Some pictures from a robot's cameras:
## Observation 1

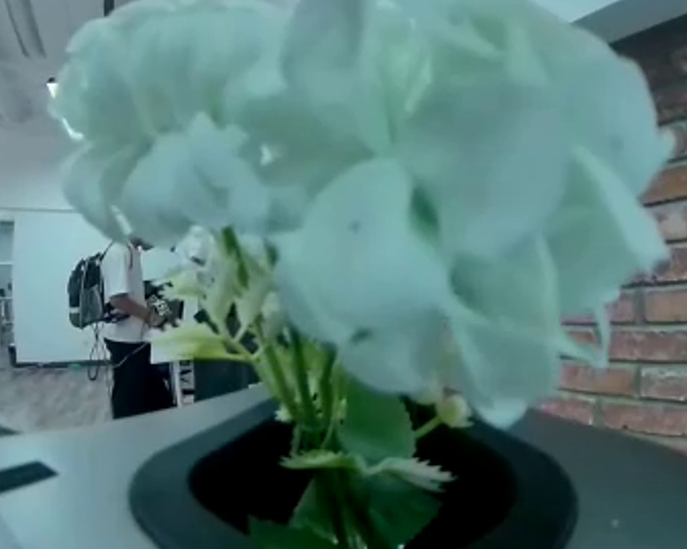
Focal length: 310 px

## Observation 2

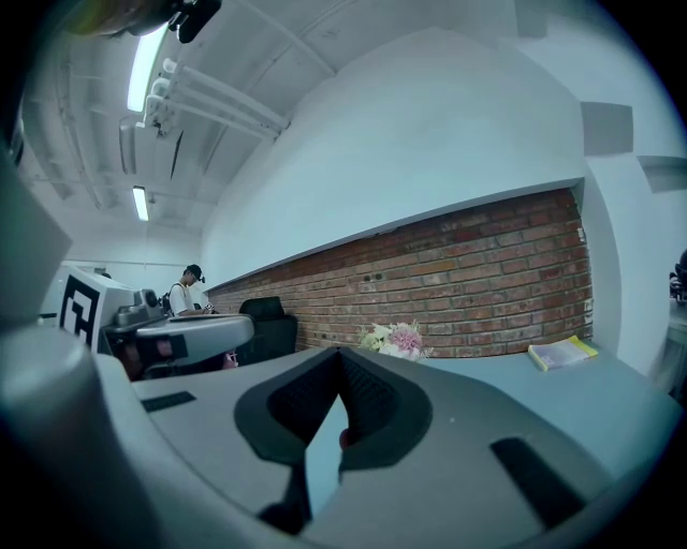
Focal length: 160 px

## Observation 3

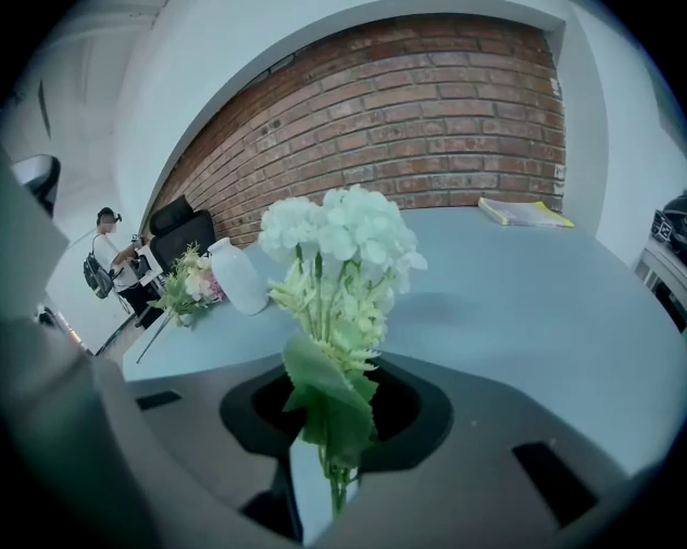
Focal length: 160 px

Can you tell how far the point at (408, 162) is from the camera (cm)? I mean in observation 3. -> 45.2 centimeters.
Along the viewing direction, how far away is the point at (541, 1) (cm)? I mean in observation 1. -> 28.8 centimeters.
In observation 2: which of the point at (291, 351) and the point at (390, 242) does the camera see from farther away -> The point at (291, 351).
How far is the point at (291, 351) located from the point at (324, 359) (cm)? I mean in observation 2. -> 116.8 centimeters.
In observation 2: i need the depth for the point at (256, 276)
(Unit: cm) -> 169.2 centimeters.
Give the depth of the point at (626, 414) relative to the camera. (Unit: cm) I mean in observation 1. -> 36.3 centimeters.
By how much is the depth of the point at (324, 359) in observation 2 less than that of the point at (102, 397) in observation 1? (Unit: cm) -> 250.7 centimeters.
